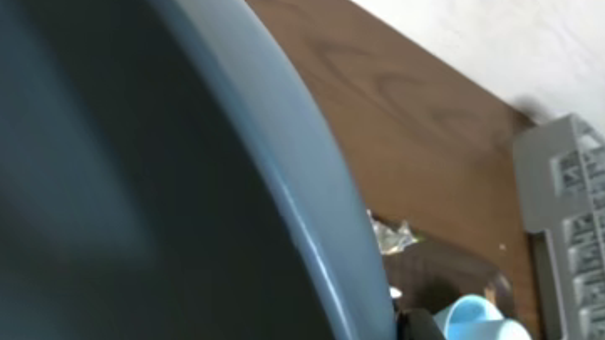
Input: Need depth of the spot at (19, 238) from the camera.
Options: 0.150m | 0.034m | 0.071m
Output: 0.150m
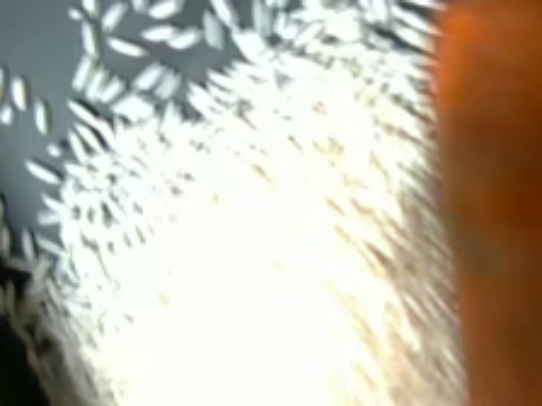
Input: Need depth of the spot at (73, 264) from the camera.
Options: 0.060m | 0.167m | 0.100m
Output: 0.167m
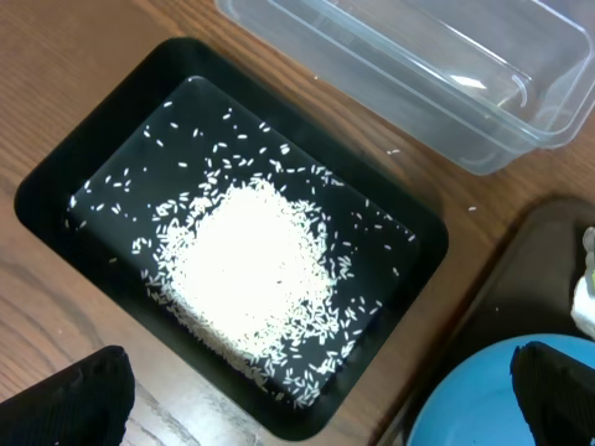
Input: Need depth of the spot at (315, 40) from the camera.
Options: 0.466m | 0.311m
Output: 0.311m
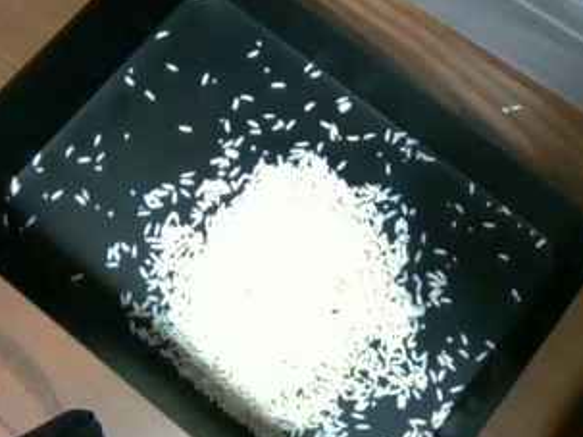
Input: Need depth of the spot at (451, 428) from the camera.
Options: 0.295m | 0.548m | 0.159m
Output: 0.295m
